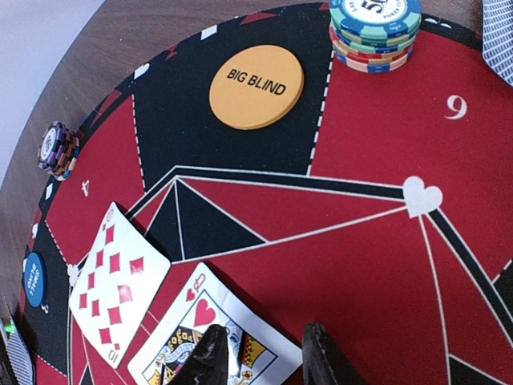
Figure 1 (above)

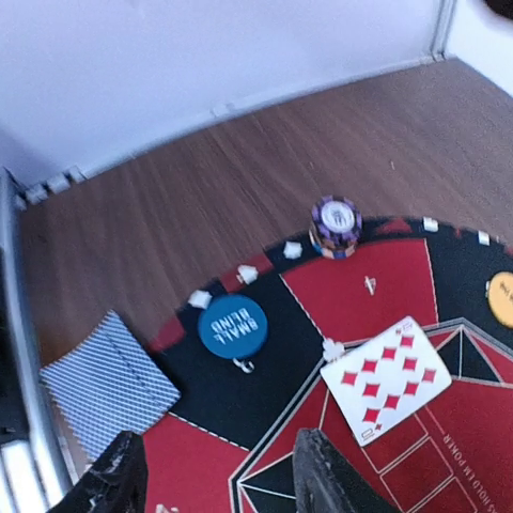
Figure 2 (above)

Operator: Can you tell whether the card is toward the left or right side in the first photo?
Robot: left
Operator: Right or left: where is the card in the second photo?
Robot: right
